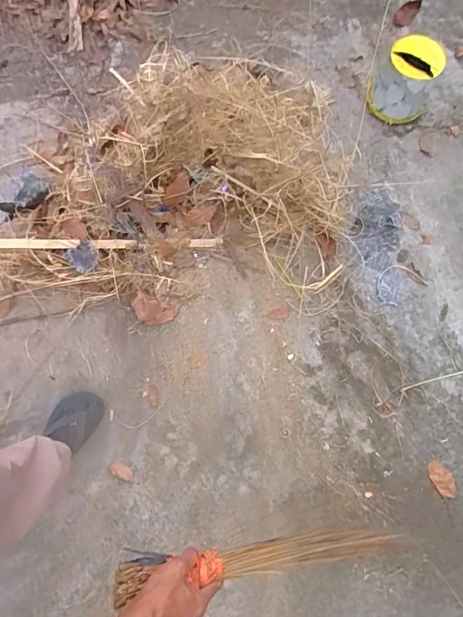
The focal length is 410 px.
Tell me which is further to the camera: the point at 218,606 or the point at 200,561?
the point at 218,606

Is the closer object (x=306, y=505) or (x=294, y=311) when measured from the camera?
(x=306, y=505)

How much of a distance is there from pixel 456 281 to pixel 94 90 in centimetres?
118.2

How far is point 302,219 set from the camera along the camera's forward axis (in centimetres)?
104.8

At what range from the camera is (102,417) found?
40.29 inches

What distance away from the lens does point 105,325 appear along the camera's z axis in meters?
1.08

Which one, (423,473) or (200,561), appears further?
(423,473)

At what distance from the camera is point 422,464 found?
979 millimetres

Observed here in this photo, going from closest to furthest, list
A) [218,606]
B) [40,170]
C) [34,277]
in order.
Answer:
[218,606] → [34,277] → [40,170]

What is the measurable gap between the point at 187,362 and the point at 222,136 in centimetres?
56.3

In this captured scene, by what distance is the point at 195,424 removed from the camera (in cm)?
101.8

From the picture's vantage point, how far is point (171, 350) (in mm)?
1061

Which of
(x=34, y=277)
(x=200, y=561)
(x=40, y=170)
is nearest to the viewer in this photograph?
(x=200, y=561)

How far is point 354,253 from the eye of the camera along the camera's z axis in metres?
1.09

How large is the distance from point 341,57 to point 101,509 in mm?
1422

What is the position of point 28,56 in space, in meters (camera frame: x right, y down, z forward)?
(-0.628, -0.781, 1.273)

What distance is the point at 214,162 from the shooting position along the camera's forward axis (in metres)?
1.04

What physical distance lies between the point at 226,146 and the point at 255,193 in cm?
13.3

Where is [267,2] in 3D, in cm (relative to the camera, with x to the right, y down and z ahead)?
(11.5, -97.8, 131.5)

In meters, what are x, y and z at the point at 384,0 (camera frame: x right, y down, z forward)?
(0.482, -0.970, 1.294)

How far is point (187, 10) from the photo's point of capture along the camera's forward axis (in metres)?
1.29

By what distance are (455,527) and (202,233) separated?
0.93 meters

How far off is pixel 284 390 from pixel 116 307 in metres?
0.48
